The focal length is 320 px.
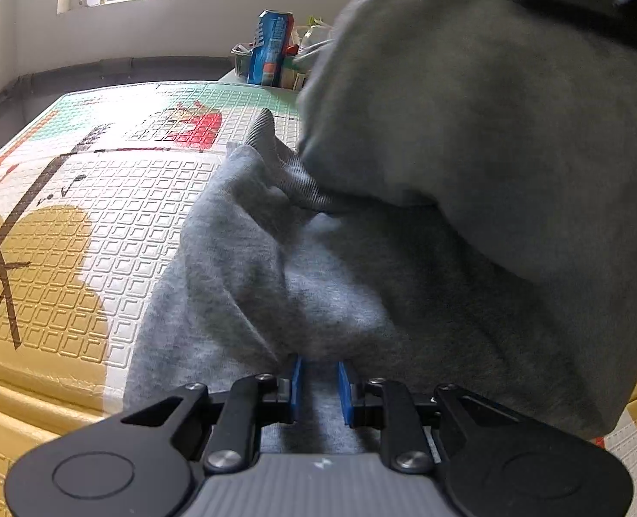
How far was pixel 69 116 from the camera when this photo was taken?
407mm

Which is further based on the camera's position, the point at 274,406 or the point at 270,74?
the point at 270,74

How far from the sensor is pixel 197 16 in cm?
97.4

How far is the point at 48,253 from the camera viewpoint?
0.196 m

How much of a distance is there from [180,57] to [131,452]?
1467 mm

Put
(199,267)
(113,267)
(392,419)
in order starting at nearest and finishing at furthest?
(392,419)
(199,267)
(113,267)

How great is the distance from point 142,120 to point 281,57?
298mm

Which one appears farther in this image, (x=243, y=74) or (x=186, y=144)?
(x=243, y=74)

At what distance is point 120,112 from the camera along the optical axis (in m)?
0.412

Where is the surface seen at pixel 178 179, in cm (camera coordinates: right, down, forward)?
(-13.6, -7.9, 29.0)

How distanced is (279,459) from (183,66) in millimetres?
1471

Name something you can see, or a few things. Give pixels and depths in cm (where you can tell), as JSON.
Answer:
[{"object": "garment", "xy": [294, 177]}, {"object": "patterned play mat", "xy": [104, 224], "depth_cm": 23.0}]

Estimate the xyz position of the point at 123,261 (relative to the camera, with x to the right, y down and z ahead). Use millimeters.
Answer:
(-143, 0, 208)

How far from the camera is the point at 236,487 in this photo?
48mm

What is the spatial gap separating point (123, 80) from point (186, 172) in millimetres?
1296

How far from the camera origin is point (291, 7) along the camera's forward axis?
0.995 meters

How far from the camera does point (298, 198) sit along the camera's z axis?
227 millimetres

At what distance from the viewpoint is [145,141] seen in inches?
13.66
